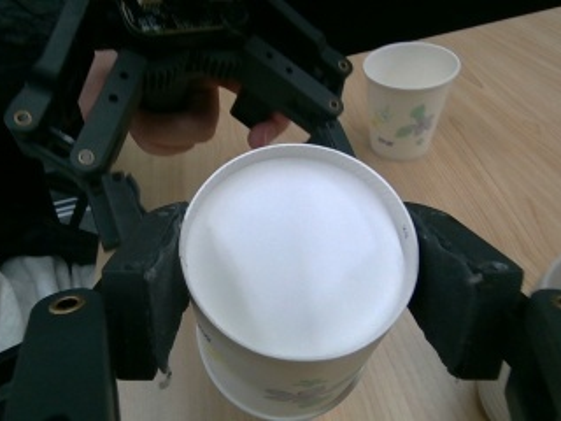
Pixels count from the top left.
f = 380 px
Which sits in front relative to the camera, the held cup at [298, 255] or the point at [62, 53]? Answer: That would be the held cup at [298, 255].
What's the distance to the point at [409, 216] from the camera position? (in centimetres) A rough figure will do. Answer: Estimated at 9cm.
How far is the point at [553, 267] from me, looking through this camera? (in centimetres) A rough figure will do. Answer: Depth: 16cm.
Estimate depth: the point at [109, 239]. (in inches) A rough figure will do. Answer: About 5in.
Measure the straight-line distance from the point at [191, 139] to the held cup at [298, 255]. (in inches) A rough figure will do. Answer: Roughly 6in in a straight line.
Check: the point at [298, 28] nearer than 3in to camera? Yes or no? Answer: no
